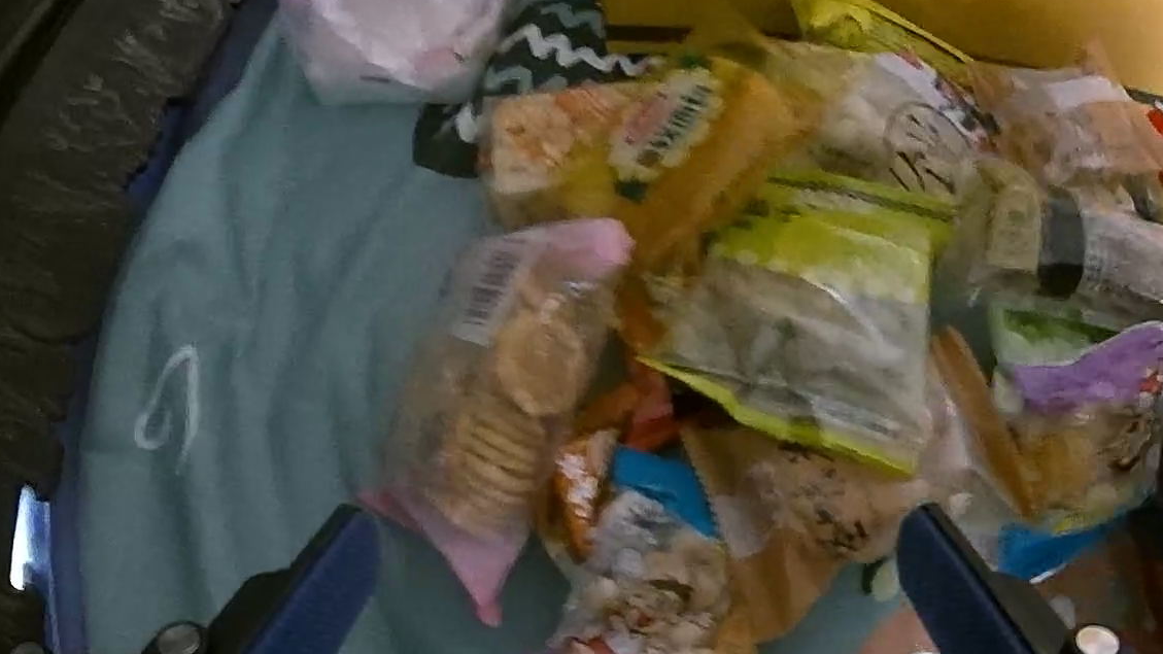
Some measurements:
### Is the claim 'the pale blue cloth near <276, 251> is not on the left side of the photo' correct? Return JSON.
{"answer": "no"}

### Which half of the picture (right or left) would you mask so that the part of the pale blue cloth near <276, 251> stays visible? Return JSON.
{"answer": "right"}

